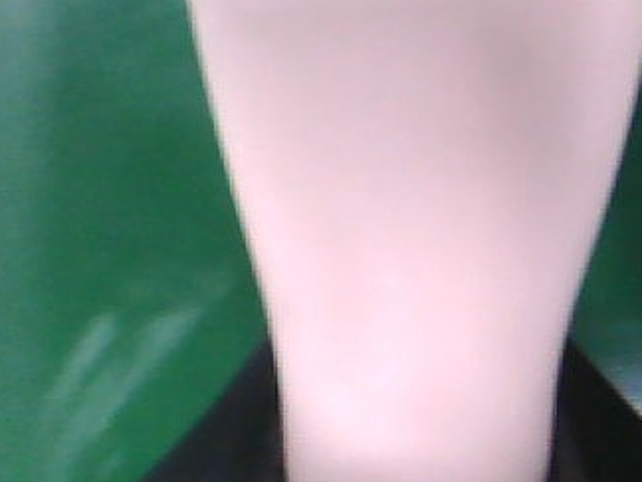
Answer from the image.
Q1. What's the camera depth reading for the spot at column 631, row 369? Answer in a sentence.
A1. That's 0.195 meters.

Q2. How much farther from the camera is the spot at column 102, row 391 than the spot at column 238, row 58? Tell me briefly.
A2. by 0.131 meters

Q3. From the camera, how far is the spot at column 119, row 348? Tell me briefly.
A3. About 0.207 meters.

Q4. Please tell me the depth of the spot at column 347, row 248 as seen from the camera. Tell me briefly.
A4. Looks like 0.082 meters.

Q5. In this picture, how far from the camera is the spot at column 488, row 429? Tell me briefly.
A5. Roughly 0.087 meters.

